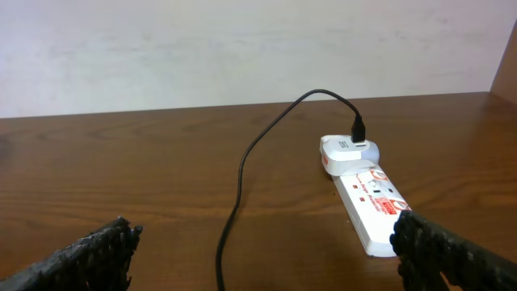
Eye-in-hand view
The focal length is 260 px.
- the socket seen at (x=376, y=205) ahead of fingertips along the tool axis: 16.4 centimetres
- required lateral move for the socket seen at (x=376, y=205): right
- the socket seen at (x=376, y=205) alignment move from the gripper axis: 13.1 centimetres right / 11.0 centimetres down
